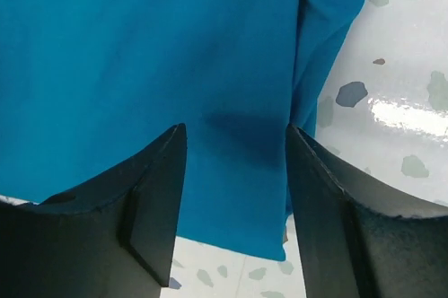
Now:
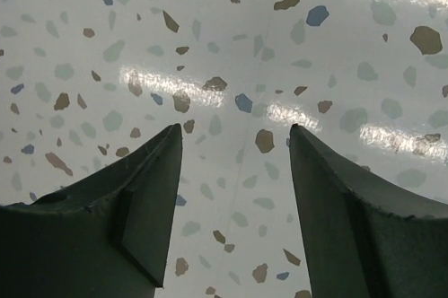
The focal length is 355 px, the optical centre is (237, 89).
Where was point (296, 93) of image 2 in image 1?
hidden
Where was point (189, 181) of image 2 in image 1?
[184, 266]
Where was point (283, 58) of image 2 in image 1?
hidden
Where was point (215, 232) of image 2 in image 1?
out of view
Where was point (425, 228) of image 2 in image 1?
on the gripper
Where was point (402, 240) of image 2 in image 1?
on the gripper
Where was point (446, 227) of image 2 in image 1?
on the gripper
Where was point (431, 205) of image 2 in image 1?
on the gripper
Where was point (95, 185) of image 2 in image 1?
on the gripper
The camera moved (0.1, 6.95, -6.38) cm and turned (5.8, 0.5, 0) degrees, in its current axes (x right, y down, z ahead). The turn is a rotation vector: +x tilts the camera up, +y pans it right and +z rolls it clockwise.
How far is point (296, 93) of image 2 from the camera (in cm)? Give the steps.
Match in image 1: hidden, so can't triangulate
Depth ≈ 25.3 cm
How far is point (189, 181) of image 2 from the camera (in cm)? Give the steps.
Match in image 1: (184, 266)
Lens distortion: small
With the camera's turn undone = (184, 266) rotated by (-5.8, -0.5, 0) degrees = (178, 314)
Parallax in y = 314 - 181 = 133 px
Pixels from centre = 314 - 89 = 225 px
Depth = (focal length × move down - pixels from centre × move ahead) / parallax = (355 × 6.95 - 225 × (-6.38)) / 133 = (2467.25 - (-1435.5)) / 133 = 3902.75 / 133 = 29.3 cm
